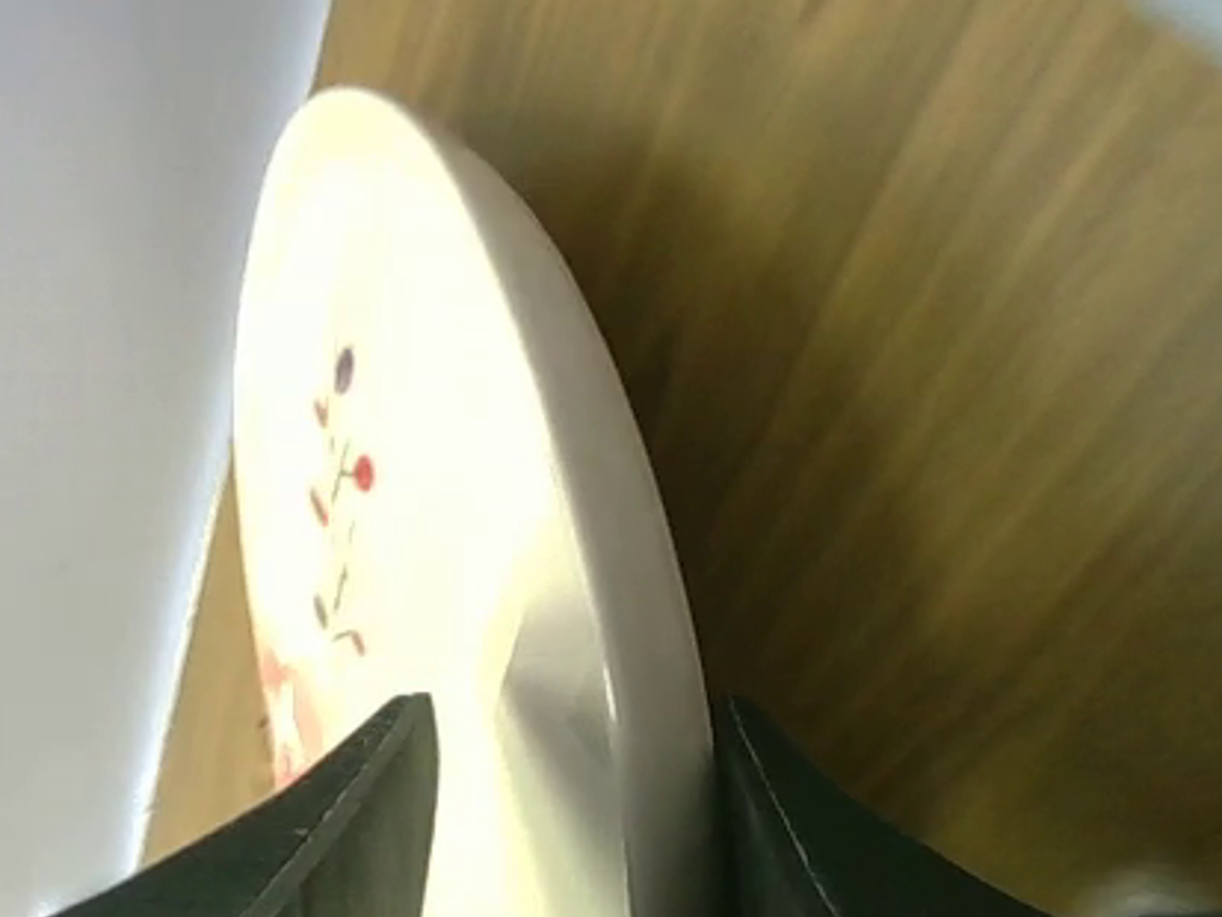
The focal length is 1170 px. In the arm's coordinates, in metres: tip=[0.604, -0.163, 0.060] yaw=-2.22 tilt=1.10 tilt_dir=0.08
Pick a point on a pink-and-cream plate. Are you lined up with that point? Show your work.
Pink-and-cream plate: at (415, 504)
Where the gripper would land if lowered straight down: (771, 677)
Gap right in the picture ≈ -0.063 m
Gap up in the picture ≈ 0.023 m
Picture right, in the arm's axes = (cos(yaw), sin(yaw)) = (cos(-2.22), sin(-2.22)) = (-0.605, -0.797)
Picture up, in the arm's axes = (-sin(yaw), cos(yaw)) = (0.797, -0.605)
Move = gap right × picture right + gap up × picture up = -0.063 × (-0.605, -0.797) + 0.023 × (0.797, -0.605) = (0.056, 0.036) m
Goal = tip + move = (0.604, -0.163) + (0.056, 0.036) = (0.660, -0.127) m
Distance to move = √(0.056² + 0.036²) = 0.067 m
Lined up (within 0.02 m)? 0.067 ≥ 0.02, so no
